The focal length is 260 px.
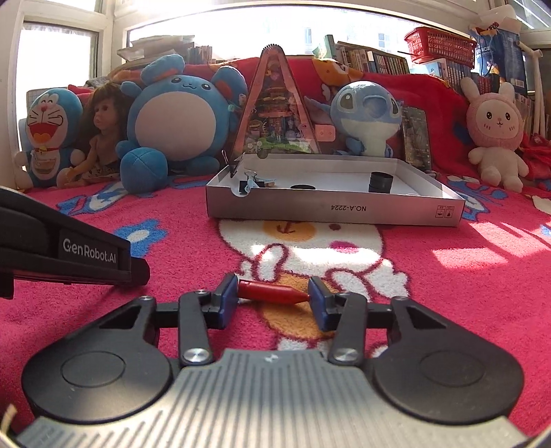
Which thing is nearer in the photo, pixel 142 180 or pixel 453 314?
pixel 453 314

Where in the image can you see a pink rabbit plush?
[495, 133]

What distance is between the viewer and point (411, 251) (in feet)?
0.69

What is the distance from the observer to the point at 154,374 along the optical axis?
0.151 feet

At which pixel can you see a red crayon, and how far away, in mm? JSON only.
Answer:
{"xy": [271, 293], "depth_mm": 149}

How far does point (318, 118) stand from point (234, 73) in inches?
7.56

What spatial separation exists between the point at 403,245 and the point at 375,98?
0.31m

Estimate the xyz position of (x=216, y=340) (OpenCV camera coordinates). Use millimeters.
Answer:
(-30, 66, 127)

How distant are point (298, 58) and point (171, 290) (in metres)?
0.56

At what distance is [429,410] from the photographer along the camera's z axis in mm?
33

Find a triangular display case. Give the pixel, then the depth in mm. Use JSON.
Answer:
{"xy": [275, 113], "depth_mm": 455}

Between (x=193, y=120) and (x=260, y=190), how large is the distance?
245 mm

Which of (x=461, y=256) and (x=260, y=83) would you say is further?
(x=260, y=83)

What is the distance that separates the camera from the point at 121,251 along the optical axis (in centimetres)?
10.1

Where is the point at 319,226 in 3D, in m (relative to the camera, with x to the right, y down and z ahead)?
(0.047, 0.007, 0.254)

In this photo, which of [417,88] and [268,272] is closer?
[268,272]

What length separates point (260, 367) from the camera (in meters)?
0.05

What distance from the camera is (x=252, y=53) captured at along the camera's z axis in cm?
68.7

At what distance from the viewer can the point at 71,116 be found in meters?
0.41

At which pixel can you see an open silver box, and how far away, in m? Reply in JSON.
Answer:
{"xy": [333, 209], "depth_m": 0.255}

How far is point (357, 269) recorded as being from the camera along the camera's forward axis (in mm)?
186
